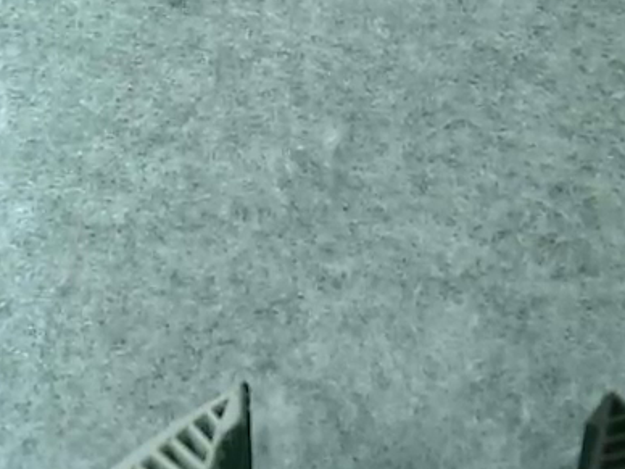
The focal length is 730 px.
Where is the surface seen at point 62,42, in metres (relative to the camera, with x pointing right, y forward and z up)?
(-0.070, 0.210, 0.054)

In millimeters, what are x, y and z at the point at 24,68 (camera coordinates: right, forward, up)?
(-79, 205, 45)

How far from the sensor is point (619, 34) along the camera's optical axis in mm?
233

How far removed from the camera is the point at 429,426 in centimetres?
17.0

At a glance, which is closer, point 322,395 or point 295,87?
point 322,395

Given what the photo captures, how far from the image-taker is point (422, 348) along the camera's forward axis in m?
0.179

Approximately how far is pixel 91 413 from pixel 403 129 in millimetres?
112

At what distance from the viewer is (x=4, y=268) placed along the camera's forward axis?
0.178m

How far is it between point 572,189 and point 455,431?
0.256ft

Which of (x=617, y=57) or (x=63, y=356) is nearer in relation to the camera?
(x=63, y=356)

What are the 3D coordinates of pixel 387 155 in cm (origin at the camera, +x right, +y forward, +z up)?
(2.1, 20.3, 2.2)

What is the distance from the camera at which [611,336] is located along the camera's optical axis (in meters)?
0.185

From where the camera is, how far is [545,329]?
184 mm

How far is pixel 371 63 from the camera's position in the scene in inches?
8.55

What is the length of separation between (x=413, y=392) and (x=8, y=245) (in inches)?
4.13

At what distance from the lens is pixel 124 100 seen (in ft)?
0.667

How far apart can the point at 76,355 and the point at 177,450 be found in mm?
71

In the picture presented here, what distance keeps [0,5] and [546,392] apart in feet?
0.598

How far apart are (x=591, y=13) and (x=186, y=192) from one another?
5.57 inches

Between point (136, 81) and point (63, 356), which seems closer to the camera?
point (63, 356)

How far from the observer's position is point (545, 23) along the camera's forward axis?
0.761ft
